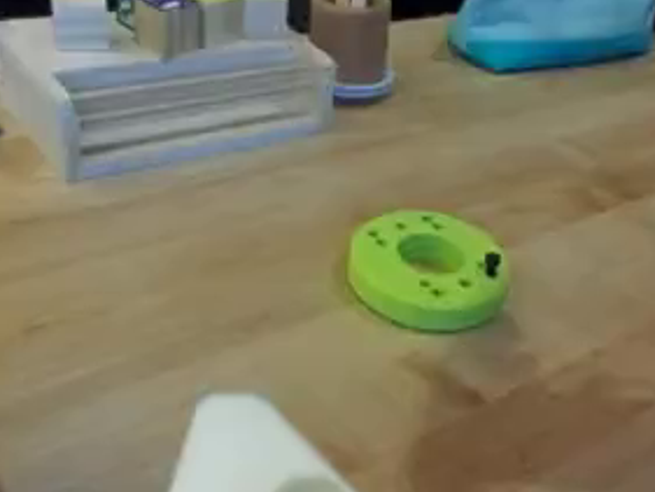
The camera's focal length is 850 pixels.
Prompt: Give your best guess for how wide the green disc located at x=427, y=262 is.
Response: 87 mm

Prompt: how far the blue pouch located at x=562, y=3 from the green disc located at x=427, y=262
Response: 365 mm

